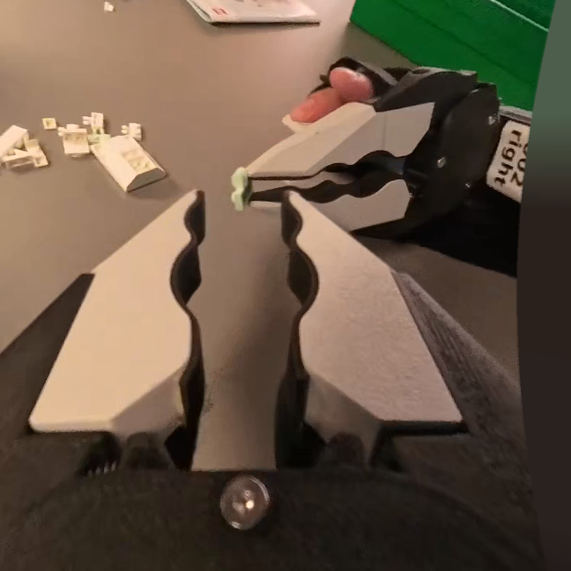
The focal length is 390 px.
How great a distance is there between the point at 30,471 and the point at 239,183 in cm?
12.0

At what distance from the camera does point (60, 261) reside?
21.7cm

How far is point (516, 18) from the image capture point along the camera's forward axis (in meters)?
0.414

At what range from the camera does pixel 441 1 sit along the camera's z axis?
44.3 centimetres

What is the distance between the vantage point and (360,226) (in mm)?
207

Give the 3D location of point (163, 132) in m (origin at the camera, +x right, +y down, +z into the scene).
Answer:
(-0.100, -0.125, 0.297)

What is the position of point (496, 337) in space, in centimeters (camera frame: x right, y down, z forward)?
(14.8, 3.3, 30.2)

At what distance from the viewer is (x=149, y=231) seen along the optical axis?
4.16 inches

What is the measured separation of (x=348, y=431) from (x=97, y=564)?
41 mm

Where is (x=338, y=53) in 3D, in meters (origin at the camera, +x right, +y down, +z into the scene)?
(0.065, -0.294, 0.466)

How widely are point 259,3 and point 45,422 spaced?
55.4 centimetres

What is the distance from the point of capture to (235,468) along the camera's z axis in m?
0.200

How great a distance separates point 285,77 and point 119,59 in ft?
0.557

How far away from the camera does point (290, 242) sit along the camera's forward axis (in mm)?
127

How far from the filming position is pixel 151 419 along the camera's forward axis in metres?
0.067

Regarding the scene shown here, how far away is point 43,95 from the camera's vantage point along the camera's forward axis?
275 millimetres
